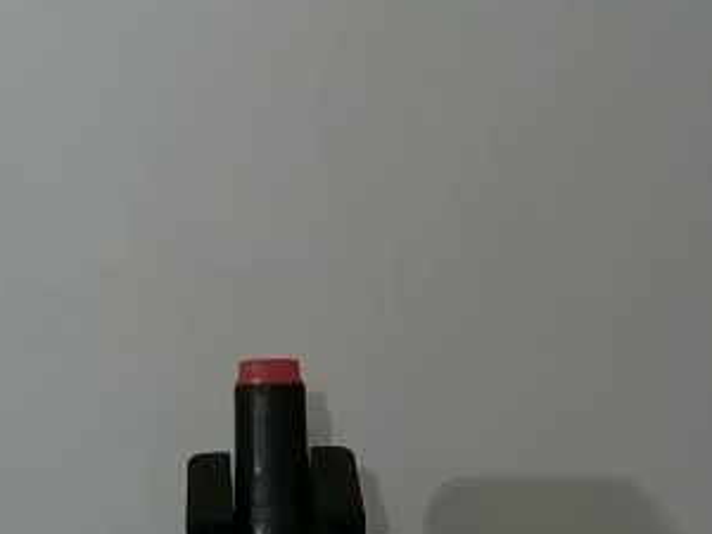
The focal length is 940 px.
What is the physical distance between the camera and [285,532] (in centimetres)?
15.1

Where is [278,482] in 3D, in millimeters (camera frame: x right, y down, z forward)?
(-13, 35, 153)

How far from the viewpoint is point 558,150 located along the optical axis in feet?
0.807

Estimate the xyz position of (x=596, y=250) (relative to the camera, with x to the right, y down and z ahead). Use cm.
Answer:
(5.8, -0.4, 23.7)

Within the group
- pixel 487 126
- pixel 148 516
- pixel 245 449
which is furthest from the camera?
pixel 487 126

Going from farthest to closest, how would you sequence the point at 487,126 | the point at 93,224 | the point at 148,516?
the point at 487,126, the point at 93,224, the point at 148,516

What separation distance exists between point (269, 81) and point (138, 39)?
38mm

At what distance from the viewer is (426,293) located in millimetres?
229

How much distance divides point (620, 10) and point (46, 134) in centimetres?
15.9

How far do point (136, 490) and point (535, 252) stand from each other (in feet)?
0.361

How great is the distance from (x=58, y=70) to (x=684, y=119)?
165 mm

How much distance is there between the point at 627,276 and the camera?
9.30 inches

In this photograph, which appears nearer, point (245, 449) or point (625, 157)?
point (245, 449)

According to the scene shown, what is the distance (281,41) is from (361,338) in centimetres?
8.4

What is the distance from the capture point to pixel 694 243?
241 mm

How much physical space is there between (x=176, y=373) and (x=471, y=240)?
3.09 inches

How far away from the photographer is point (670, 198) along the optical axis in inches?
9.62

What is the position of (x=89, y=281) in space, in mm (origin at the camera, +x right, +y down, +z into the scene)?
(-64, 3, 221)

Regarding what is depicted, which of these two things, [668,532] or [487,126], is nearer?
[668,532]

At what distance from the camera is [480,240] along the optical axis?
23.5 cm

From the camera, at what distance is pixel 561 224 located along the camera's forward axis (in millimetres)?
239

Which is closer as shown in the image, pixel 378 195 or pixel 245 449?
pixel 245 449

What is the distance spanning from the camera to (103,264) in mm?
222
